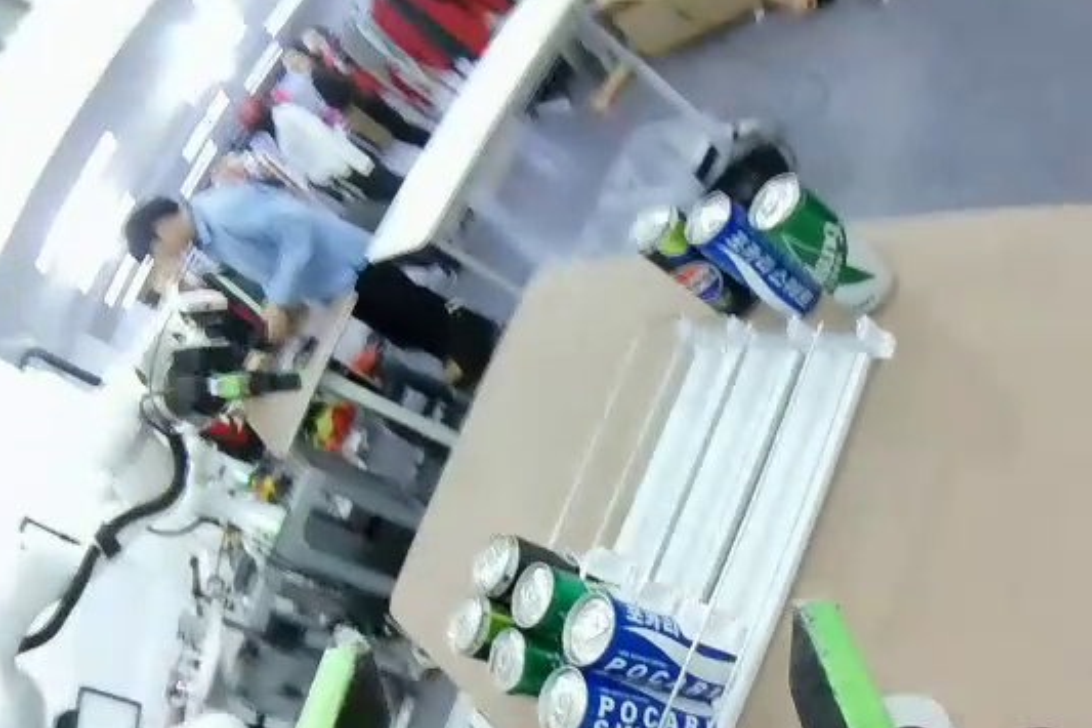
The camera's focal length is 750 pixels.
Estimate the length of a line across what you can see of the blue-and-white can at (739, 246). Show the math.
Physical size ~ 14.3 cm
Endpoints: (693, 206), (813, 311)
Size in pixels = sqrt((813 - 693)**2 + (311 - 206)**2) = 159 px
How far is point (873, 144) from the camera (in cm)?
204.5
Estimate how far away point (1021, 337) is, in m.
0.488
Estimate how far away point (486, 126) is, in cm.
198.8
